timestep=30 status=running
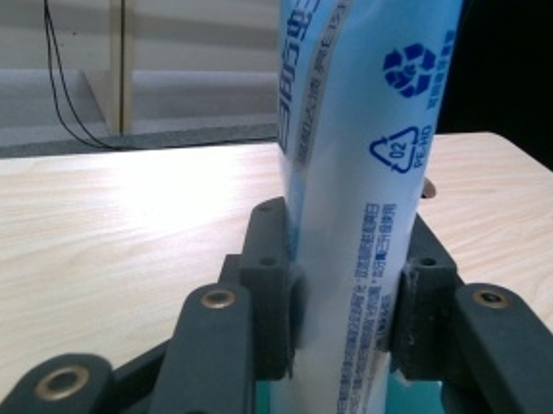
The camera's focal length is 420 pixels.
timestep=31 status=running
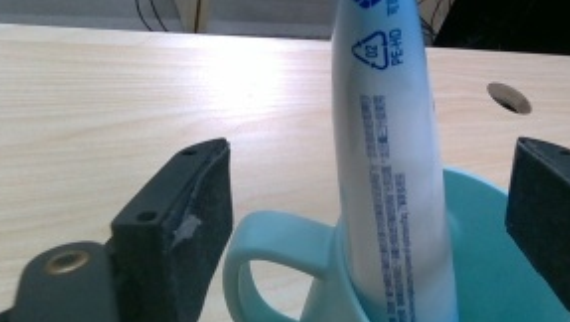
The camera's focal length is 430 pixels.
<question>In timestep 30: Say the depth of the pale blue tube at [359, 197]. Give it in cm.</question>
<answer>7</answer>
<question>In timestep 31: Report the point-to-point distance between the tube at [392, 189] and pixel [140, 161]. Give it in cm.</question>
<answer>20</answer>
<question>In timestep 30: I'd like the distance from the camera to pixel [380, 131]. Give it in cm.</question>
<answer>7</answer>
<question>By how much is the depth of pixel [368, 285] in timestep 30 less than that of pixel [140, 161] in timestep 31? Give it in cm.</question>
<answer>18</answer>
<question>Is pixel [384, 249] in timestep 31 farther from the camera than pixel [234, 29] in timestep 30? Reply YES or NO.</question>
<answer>NO</answer>
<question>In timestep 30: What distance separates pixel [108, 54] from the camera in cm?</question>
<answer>128</answer>
